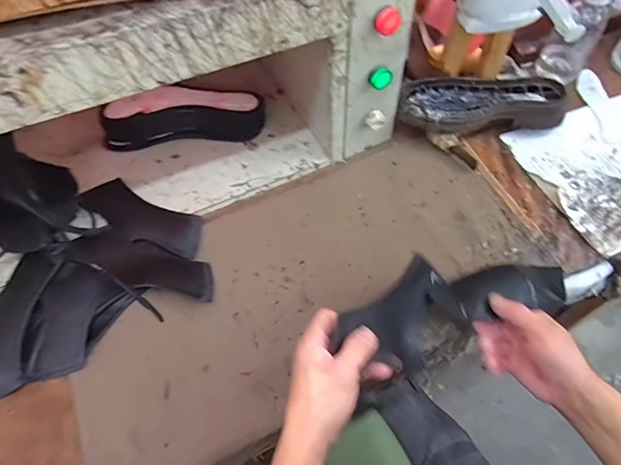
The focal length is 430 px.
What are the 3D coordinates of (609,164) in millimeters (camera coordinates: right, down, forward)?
(445, -101, 609)

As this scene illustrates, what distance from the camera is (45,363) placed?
1.605 ft

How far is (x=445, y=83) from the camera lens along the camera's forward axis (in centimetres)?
65.0

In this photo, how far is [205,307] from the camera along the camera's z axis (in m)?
0.528

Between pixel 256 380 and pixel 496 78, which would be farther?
pixel 496 78

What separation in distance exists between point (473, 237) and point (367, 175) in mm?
176

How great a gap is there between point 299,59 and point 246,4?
0.647 ft

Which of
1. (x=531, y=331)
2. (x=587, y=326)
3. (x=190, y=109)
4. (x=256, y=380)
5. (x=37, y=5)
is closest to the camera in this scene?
(x=37, y=5)

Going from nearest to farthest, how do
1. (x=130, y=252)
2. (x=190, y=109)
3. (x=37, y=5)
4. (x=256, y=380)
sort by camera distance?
(x=37, y=5) < (x=256, y=380) < (x=130, y=252) < (x=190, y=109)

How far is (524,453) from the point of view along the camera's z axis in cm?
102.2

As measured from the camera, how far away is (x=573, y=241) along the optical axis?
1.801 ft

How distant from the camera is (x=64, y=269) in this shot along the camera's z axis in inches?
20.75

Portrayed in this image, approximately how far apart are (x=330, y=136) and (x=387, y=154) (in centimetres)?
10.2

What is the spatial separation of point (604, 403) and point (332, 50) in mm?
457

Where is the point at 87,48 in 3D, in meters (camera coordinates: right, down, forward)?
(-0.185, -0.154, 0.364)

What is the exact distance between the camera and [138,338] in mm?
509

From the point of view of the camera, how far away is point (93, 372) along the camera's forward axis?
48.8 cm

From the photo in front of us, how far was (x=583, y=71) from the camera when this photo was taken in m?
0.678

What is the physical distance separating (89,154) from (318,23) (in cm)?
40.4

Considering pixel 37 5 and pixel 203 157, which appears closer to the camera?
pixel 37 5

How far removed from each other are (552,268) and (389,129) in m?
0.299

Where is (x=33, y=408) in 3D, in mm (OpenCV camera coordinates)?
(-295, 189, 472)
